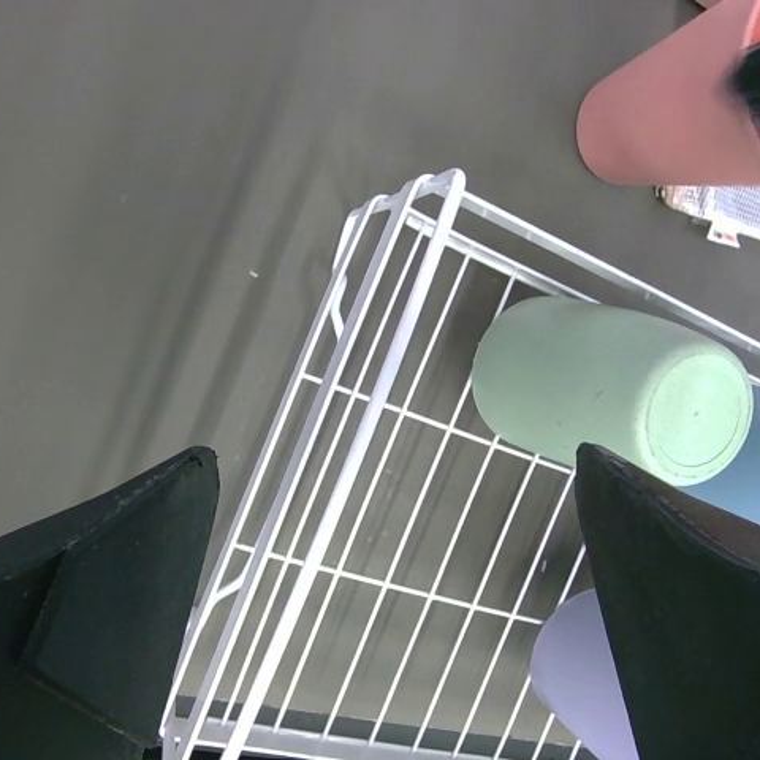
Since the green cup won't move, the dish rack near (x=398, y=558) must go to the right in the image to meet it.
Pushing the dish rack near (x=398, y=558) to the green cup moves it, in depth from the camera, closer
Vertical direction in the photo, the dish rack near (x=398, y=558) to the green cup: up.
